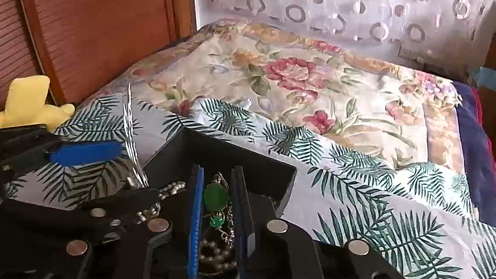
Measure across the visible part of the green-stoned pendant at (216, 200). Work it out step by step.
Actual size: about 1.3 cm
Edges: (216, 183), (216, 211)
Apparent size = 211 - 183 = 28 px
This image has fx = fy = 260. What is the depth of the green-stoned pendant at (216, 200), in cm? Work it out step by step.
Depth = focal length * actual size / apparent size = 260 * 1.3 / 28 = 12.1 cm
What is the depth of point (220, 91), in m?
0.931
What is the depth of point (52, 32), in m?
0.759
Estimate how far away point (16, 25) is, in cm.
65.3
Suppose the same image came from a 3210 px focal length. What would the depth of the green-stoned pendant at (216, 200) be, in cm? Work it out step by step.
Depth = focal length * actual size / apparent size = 3210 * 1.3 / 28 = 149.0 cm
